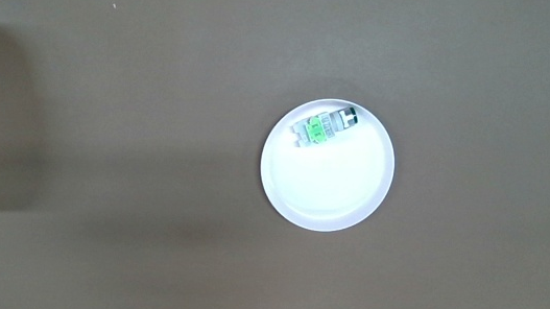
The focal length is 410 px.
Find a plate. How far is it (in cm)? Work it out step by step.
Position in the image: (326, 185)
Edge pixels: (261, 165), (393, 165)
Size in the image = 393 − 261 = 132 px
True size ≈ 18.5 cm
Distance from the camera = focal length × true size ÷ size in the image = 410 × 18.5 ÷ 132 = 57.5 cm
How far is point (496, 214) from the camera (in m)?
0.587
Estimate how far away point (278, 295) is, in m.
0.625
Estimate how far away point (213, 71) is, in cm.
54.4
